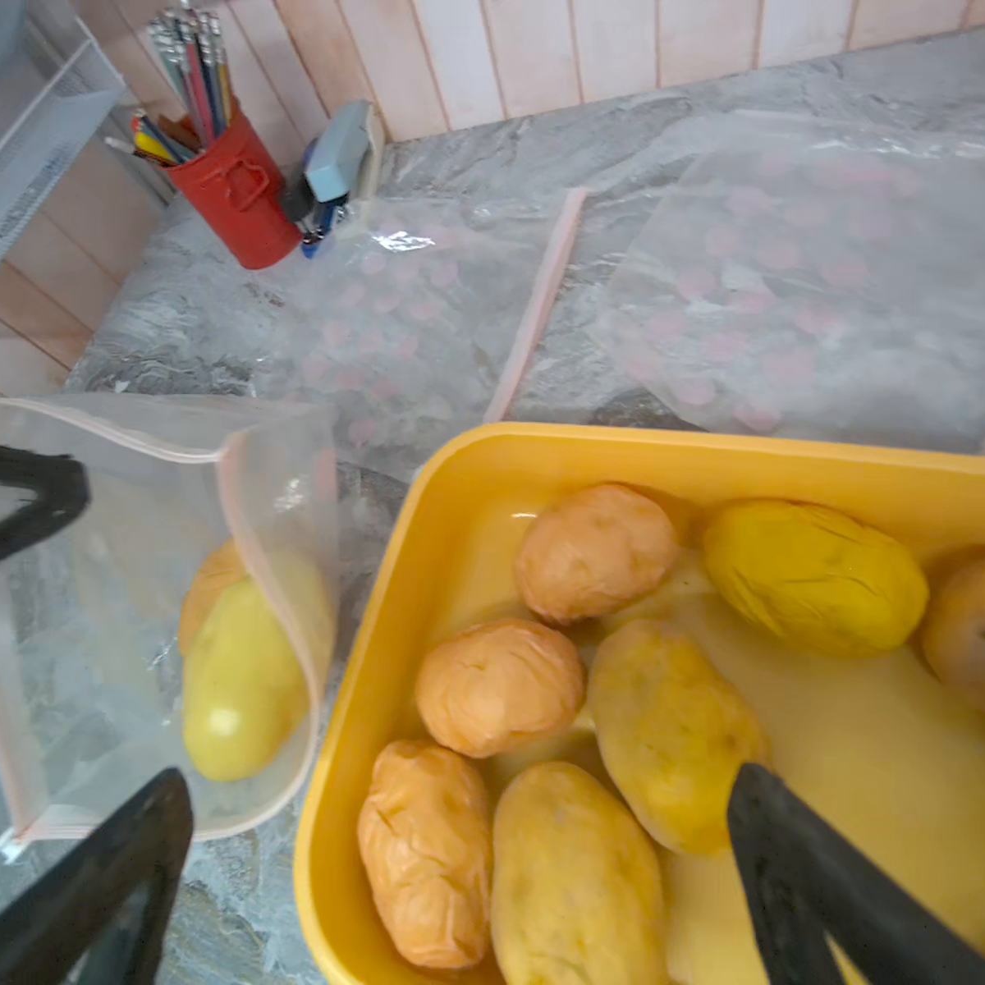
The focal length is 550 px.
Question: The greenish-yellow potato at (574, 897) — how much sideways and how much up or down to line up in inches? Format: JSON Count left and down as positive.
Answer: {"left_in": -2, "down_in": 5}

Question: State whether the yellow tray at (952, 791) appears left or right of the gripper. Format: JSON
Answer: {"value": "right"}

Question: How far ahead of the fingertips, along the approach axis, is the greenish-yellow potato at (574, 897) in inches? Format: JSON
Answer: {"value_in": 2}

